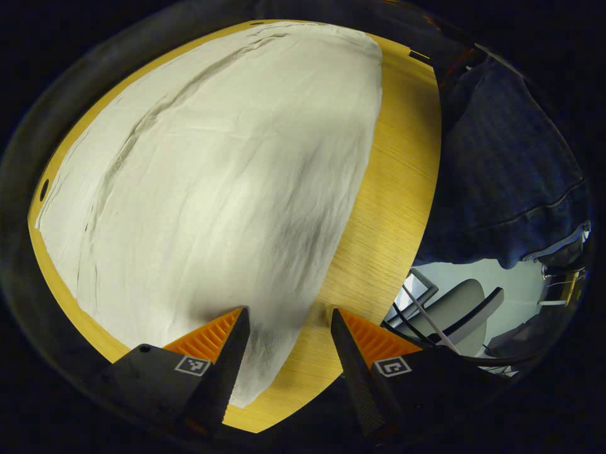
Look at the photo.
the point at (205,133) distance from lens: 15.6 centimetres
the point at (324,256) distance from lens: 14.2 centimetres
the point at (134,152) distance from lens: 14.9 centimetres
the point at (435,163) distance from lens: 15.6 centimetres
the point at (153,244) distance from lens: 13.6 centimetres
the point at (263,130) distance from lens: 15.9 centimetres
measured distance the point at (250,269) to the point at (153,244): 9.0 centimetres
